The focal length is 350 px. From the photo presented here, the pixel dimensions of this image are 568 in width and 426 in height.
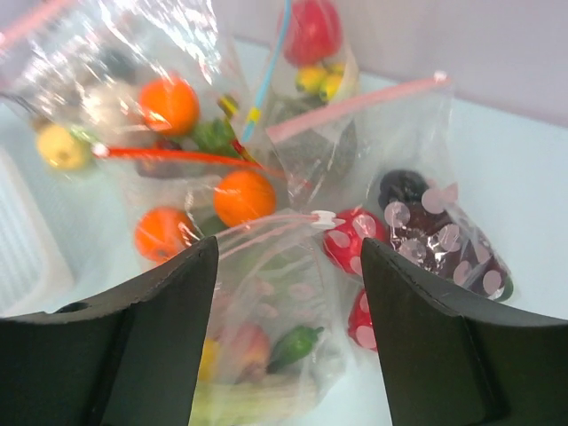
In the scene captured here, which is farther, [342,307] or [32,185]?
[32,185]

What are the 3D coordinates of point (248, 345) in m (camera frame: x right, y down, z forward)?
(-0.061, 0.156, 0.386)

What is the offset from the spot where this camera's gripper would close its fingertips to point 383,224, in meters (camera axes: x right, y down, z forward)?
(0.090, -0.001, 0.217)

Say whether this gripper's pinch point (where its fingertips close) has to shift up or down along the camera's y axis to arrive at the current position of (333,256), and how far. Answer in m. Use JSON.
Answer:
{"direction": "down", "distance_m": 0.039}

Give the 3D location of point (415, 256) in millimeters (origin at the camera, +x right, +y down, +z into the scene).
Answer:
(116, 48, 347)

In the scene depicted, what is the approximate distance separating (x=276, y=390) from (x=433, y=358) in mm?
378

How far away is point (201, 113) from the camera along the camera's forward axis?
1.480 ft

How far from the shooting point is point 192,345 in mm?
112

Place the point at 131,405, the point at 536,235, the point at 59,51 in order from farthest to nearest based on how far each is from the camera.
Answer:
1. the point at 536,235
2. the point at 59,51
3. the point at 131,405

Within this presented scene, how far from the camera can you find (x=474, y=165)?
50.2cm

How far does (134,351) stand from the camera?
0.231 ft

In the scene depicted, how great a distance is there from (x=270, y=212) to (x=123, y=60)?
0.25m

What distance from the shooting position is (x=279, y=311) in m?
0.41

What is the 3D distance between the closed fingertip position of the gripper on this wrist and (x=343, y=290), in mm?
319

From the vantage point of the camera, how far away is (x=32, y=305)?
1.429ft

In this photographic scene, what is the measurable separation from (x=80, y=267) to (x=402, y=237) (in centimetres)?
45.8

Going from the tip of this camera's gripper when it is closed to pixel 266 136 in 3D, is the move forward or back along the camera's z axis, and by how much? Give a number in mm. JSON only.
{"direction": "forward", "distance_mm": 196}

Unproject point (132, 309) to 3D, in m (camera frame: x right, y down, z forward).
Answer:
(-0.036, 0.022, 0.072)

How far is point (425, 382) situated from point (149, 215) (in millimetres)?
413

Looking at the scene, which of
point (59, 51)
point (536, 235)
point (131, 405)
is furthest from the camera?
point (536, 235)

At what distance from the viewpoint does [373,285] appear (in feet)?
0.43

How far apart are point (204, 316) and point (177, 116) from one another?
1.181 feet

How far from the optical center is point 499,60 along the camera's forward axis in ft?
1.49

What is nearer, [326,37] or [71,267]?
[326,37]

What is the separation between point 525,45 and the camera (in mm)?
424

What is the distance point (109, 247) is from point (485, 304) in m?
0.54

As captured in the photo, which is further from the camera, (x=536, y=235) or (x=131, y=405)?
(x=536, y=235)
